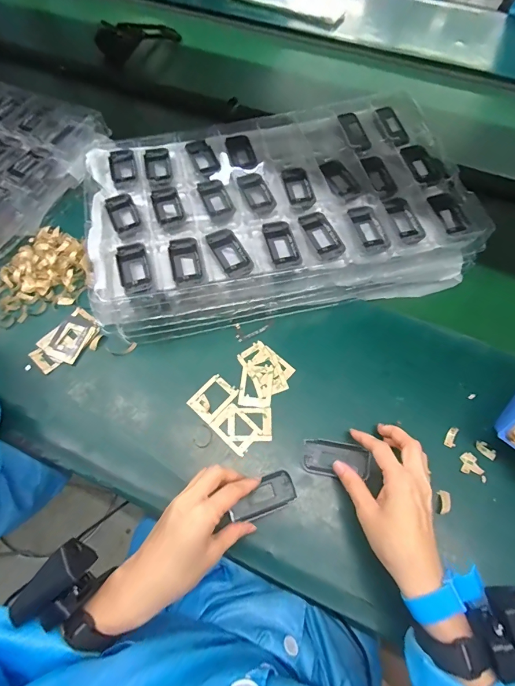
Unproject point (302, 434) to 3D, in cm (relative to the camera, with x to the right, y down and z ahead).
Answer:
(5.3, 10.9, 42.2)

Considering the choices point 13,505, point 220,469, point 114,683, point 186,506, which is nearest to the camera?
point 114,683

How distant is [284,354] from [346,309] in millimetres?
117

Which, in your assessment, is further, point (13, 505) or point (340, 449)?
point (13, 505)

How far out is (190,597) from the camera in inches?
17.20

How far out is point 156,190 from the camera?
0.492 m

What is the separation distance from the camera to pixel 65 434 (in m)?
0.425

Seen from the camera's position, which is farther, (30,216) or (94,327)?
(30,216)

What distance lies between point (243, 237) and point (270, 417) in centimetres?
23.3

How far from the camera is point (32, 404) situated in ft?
1.448

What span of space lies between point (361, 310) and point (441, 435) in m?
0.188

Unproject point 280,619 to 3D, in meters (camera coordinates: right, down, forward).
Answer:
(0.028, 0.335, 0.429)

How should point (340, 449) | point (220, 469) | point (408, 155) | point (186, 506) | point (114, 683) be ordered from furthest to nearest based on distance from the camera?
1. point (408, 155)
2. point (340, 449)
3. point (220, 469)
4. point (186, 506)
5. point (114, 683)

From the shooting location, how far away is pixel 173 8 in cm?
92.8

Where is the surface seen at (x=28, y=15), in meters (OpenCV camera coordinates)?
(-0.571, -0.818, 0.884)

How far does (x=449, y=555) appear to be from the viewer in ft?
1.232

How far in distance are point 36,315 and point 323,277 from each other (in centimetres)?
39.9

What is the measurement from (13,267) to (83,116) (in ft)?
0.945

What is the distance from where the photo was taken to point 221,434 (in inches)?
16.64

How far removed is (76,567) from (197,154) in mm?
535

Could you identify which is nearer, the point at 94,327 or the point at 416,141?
the point at 94,327

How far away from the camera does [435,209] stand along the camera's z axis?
0.486 meters

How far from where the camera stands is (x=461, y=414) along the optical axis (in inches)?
16.97
